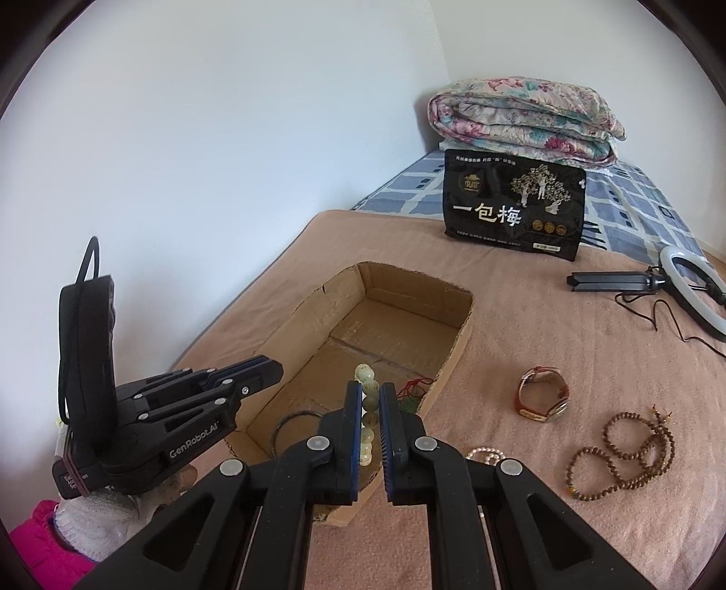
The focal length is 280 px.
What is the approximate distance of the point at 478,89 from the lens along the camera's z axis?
662 millimetres

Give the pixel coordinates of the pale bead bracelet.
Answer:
(366,411)

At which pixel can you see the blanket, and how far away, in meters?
(522, 327), 0.303 meters

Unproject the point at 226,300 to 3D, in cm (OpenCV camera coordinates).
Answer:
(-25.8, -2.8, 47.5)

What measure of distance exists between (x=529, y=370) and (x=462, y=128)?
94.0 centimetres

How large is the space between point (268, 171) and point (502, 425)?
555 mm

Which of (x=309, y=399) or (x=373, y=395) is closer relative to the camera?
(x=373, y=395)

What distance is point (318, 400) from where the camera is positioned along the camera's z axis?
0.293 meters

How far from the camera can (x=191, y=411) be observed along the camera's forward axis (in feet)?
0.395

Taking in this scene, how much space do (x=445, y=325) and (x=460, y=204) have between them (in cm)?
21.2

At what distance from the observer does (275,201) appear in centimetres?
50.7

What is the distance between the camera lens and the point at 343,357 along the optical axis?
328 millimetres

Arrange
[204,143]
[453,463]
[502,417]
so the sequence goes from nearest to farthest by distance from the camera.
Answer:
[453,463] < [502,417] < [204,143]

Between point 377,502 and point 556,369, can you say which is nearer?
point 377,502

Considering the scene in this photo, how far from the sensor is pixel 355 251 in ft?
1.614

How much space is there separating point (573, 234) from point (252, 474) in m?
0.471

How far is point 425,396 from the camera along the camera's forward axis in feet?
0.676

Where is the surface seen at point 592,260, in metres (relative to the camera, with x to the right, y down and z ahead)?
(0.377, -0.090, 0.344)

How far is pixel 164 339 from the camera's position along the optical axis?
15.08 inches
